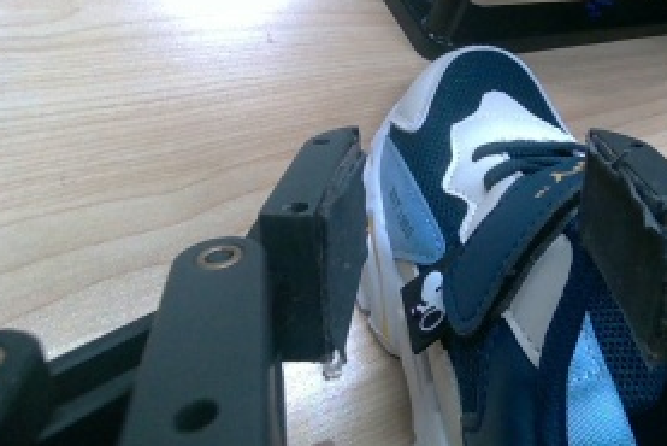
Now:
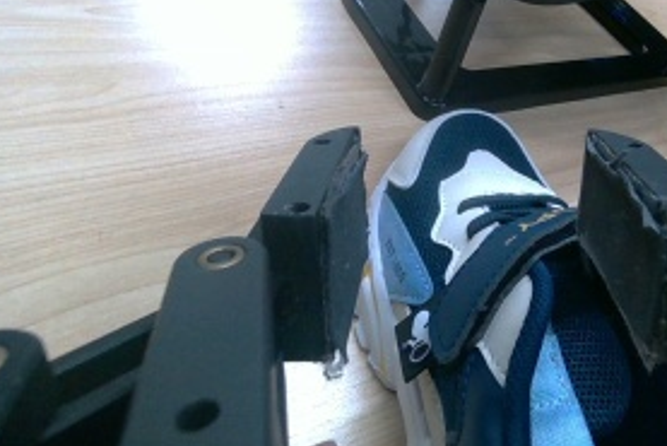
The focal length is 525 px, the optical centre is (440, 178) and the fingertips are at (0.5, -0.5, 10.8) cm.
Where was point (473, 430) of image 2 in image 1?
[497, 415]
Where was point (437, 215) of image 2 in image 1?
[448, 163]
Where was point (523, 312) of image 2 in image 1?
[562, 277]
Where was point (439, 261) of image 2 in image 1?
[452, 215]
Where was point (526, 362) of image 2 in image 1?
[566, 339]
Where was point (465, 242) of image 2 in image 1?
[483, 194]
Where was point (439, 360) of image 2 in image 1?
[455, 330]
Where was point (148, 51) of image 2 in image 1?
out of view
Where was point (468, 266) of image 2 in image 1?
[488, 222]
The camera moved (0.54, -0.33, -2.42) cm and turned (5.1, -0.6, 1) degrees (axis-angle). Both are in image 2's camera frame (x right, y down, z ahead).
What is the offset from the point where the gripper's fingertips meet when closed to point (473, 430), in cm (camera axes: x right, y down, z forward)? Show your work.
Match in image 1: (497, 415)
Lens distortion: small
With the camera's turn undone = (497, 415) rotated by (-5.1, 0.6, -1) degrees = (510, 473)
Parallax in y = 473 - 430 = 43 px
Pixels from centre = 473 - 178 = 295 px
Depth = (focal length * move down - pixels from centre * move ahead) / parallax = (525 * (-0.33) - 295 * (-2.42)) / 43 = (-173.25 - (-713.9)) / 43 = 540.65 / 43 = 12.6 cm
Right of the camera = (x - centre x) * depth / focal length = (473 - 440) * 12.6 / 525 = 0.8 cm
Down from the camera = (y - centre y) * depth / focal length = (430 - 178) * 12.6 / 525 = 6.0 cm
Offset = (right, down, depth) - fingertips = (0.8, 6.0, 12.6) - (0.5, -0.5, 10.8) = (0.3, 6.5, 1.8) cm
Between the fingers? no
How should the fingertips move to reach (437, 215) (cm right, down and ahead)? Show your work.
Match in image 1: (448, 163)
Lens distortion: small
With the camera's turn undone = (448, 163) rotated by (-5.1, 0.6, -1) degrees = (454, 210)
Parallax in x = 454 - 437 = 17 px
Pixels from centre = 454 - 440 = 14 px
Depth = (focal length * move right - pixels from centre * move ahead) / parallax = (525 * 0.54 - 14 * (-2.42)) / 17 = (283.5 - (-33.88)) / 17 = 317.38 / 17 = 18.7 cm
Right of the camera = (x - centre x) * depth / focal length = (437 - 440) * 18.7 / 525 = -0.1 cm
Down from the camera = (y - centre y) * depth / focal length = (215 - 178) * 18.7 / 525 = 1.3 cm
Offset = (right, down, depth) - fingertips = (-0.1, 1.3, 18.7) - (0.5, -0.5, 10.8) = (-0.6, 1.8, 7.9) cm
Between the fingers? no
